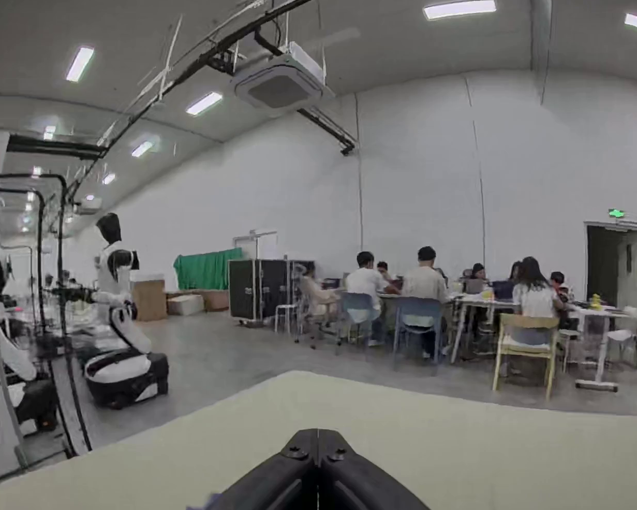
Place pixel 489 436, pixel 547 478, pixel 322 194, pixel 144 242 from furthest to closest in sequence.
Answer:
1. pixel 144 242
2. pixel 322 194
3. pixel 489 436
4. pixel 547 478

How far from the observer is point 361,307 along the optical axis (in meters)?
3.406

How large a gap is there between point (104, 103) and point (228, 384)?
292.80 inches

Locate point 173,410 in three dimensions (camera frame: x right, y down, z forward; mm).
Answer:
(-1155, 1170, 1904)

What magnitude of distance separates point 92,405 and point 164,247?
30.872 ft

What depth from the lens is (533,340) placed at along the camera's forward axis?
2084 millimetres

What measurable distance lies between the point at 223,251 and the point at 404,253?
5.367 metres

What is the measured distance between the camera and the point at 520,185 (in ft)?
15.867

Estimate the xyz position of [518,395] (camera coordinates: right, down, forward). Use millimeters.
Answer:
(1789, 1154, 2003)

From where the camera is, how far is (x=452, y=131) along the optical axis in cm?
559.6

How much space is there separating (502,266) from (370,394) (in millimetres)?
5030

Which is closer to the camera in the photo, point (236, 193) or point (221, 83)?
point (221, 83)

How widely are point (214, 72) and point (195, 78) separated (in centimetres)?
48.6

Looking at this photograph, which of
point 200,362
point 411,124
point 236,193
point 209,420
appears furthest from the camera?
point 236,193

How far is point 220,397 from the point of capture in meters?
2.205

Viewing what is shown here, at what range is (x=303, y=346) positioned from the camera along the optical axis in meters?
4.023

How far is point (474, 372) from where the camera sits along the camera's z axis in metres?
2.714

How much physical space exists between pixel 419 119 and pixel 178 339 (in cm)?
653.0

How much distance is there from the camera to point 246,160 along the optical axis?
864.8 centimetres

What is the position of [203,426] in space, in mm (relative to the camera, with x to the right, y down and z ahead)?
(-415, 593, 869)

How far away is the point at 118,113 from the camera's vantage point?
610.8 centimetres

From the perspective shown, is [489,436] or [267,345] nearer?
[489,436]

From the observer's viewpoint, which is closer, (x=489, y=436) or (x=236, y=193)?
(x=489, y=436)
